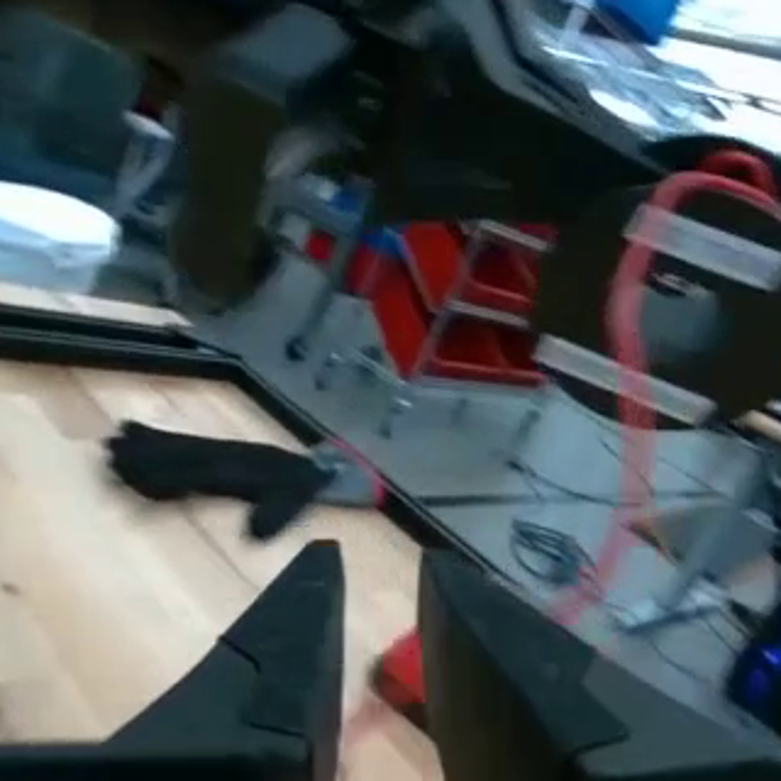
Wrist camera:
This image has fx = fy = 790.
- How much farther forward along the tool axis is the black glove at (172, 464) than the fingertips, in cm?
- Still 39.6 cm.
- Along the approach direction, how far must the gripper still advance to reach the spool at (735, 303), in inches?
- 3.3 in.
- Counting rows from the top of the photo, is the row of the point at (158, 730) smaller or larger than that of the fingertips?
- The row number is larger for the point at (158, 730).
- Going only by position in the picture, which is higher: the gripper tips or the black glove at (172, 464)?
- In the picture, the black glove at (172, 464) appears higher than the gripper tips.
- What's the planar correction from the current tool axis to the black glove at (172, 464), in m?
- The gripper should go 0.103 m left and 0.145 m down.
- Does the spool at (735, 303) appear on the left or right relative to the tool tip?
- Looks like right.
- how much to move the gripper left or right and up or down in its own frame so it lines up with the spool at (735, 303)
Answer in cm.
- To center the spool at (735, 303) on the tool axis, the gripper moves 8.7 cm right and 2.2 cm up.
